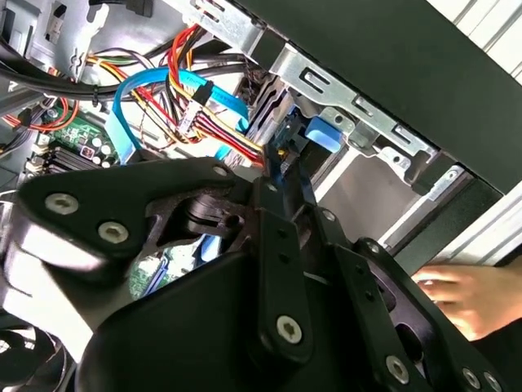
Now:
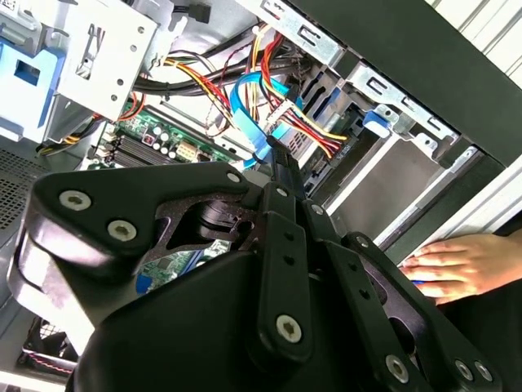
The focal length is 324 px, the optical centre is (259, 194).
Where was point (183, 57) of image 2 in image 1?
[119, 57]
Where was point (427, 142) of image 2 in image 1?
[396, 159]
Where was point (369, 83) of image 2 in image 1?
[304, 76]
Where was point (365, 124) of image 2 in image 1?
[308, 134]
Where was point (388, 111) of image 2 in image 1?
[339, 117]
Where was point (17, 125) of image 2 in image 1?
out of view
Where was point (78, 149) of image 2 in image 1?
[12, 163]
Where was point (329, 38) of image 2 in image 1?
[238, 11]
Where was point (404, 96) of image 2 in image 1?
[355, 95]
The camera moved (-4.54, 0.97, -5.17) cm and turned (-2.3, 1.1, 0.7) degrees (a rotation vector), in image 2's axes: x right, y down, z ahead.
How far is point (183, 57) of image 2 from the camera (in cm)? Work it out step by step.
Match in image 1: (119, 57)
Lens distortion: small
With the camera's turn undone = (119, 57) rotated by (2.3, -1.1, -0.7) degrees = (107, 42)
Parallax in x = 107 - 183 = -76 px
Pixels from centre = 107 - 259 = -152 px
Depth = (focal length · move right - pixels from centre · move ahead) / parallax = (324 · (-4.54) - (-152) · (-5.17)) / (-76) = (-1470.96 - 785.84) / (-76) = -2256.8 / (-76) = 29.7 cm
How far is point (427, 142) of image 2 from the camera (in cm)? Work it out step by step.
Match in image 1: (396, 159)
Lens distortion: small
With the camera's turn undone = (396, 159) rotated by (2.3, -1.1, -0.7) degrees = (389, 144)
Parallax in x = 389 - 427 = -38 px
Pixels from centre = 389 - 259 = 130 px
Depth = (focal length · move right - pixels from centre · move ahead) / parallax = (324 · (-4.54) - 130 · (-5.17)) / (-38) = (-1470.96 - (-672.1)) / (-38) = -798.86 / (-38) = 21.0 cm
